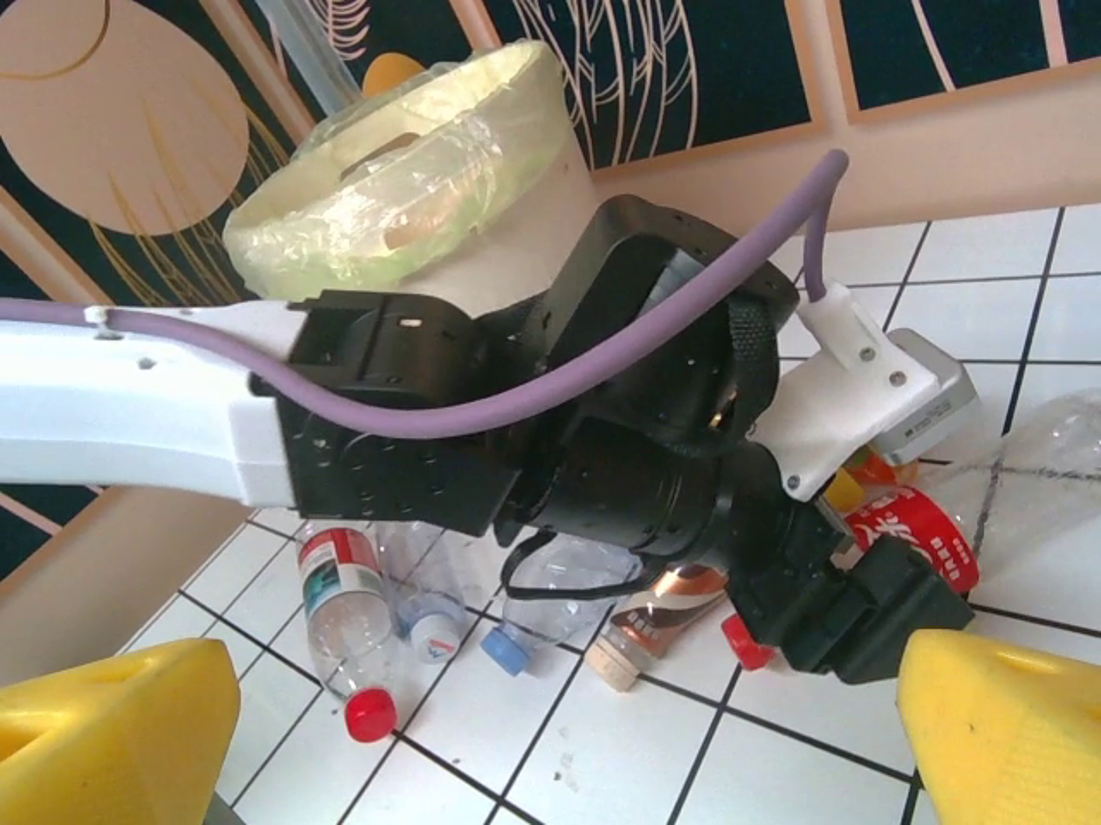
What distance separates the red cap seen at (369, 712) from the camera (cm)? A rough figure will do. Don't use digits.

forty-three centimetres

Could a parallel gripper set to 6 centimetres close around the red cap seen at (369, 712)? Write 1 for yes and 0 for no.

1

